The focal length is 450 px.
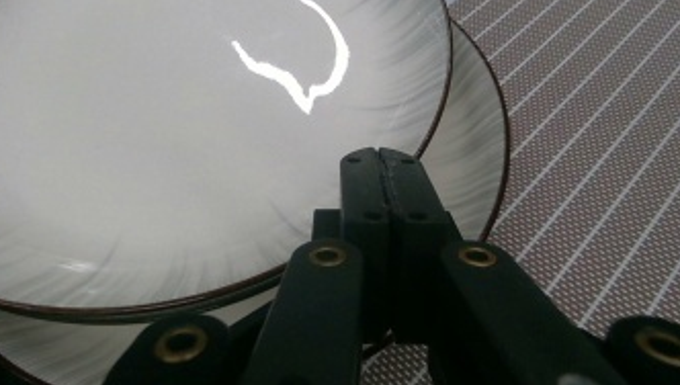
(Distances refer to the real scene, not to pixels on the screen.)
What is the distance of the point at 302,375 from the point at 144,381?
1.8 cm

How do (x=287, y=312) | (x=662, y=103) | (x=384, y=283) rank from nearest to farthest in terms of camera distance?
1. (x=287, y=312)
2. (x=384, y=283)
3. (x=662, y=103)

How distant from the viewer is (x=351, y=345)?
55 mm

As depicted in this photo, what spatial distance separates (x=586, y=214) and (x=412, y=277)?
10.6cm

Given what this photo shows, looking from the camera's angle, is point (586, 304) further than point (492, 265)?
Yes

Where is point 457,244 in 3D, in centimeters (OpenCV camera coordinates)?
(2.0, 0.9, 7.5)

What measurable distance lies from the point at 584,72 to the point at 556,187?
2.55 inches

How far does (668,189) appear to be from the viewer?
0.521 feet

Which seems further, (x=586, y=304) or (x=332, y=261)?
(x=586, y=304)

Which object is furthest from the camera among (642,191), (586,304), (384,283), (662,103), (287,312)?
(662,103)

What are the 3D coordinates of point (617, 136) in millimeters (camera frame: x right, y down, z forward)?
(109, -22, 172)

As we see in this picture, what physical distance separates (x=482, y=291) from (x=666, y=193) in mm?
136

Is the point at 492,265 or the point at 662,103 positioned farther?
the point at 662,103

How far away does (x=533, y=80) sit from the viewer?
0.189m

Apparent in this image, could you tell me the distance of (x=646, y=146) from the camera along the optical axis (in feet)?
0.554

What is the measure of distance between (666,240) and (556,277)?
0.042 meters

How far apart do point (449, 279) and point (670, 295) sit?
114 mm

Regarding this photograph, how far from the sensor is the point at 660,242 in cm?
14.8

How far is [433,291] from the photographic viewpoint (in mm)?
77

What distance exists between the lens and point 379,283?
81mm

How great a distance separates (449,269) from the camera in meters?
0.069

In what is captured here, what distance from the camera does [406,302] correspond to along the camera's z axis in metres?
0.080

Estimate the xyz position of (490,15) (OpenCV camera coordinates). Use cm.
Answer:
(7.4, -8.7, 21.3)
